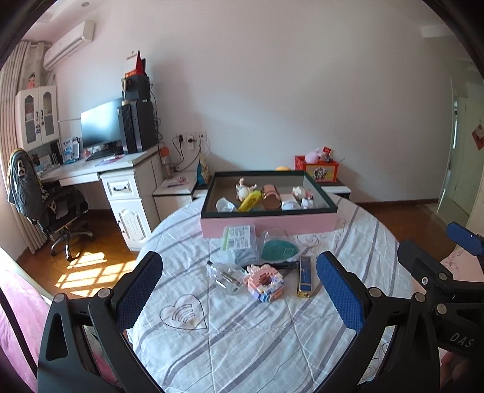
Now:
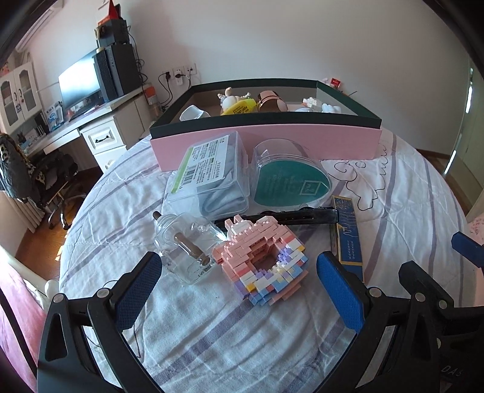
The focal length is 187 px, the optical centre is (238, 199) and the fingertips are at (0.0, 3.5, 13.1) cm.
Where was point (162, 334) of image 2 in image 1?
[220, 315]
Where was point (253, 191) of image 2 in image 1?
[260, 253]
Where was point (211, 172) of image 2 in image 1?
[243, 243]
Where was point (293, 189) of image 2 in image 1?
[279, 252]
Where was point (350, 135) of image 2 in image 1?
[317, 220]
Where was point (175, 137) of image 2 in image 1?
[216, 220]
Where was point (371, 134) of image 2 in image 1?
[331, 217]
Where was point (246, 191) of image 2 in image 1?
[257, 254]
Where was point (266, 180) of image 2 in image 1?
[266, 248]
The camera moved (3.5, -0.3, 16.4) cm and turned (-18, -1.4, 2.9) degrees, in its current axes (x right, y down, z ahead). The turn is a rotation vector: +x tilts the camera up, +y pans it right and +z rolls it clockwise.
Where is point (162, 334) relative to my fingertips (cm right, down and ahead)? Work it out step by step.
Same point in image 1: (220, 315)
Lens distortion: large, but it mostly cancels out here
Without the rotation = (220, 315) rotated by (18, 1.4, -2.9) degrees = (230, 245)
Shift in y = 245 - 334 = -89 px
Pixels from centre = 245 - 199 = 46 px
Depth = (focal length * move down - pixels from centre * move ahead) / shift = (187 * (-0.3) - 46 * 16.4) / (-89) = (-56.1 - 754.4) / (-89) = -810.5 / (-89) = 9.1 cm
Right of the camera ≈ -4.9 cm
Down from the camera ≈ 8.8 cm
From the fingertips = (right, down, depth) - fingertips = (-4.9, 8.8, 9.1) - (0.0, 3.5, 13.1) = (-4.9, 5.3, -4.0) cm
Would the fingertips close on that exact spot? no
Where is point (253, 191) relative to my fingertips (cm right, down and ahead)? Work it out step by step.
Same point in image 1: (260, 253)
Lens distortion: too large to triangulate
Estimated depth ≈ 14.6 cm
Right of the camera = (x - centre x) * depth / focal length = (253 - 238) * 14.6 / 187 = 1.2 cm
Down from the camera = (y - centre y) * depth / focal length = (191 - 199) * 14.6 / 187 = -0.6 cm
From the fingertips = (right, down, depth) - fingertips = (1.2, -0.6, 14.6) - (0.0, 3.5, 13.1) = (1.2, -4.1, 1.5) cm
Would the fingertips close on that exact spot? no
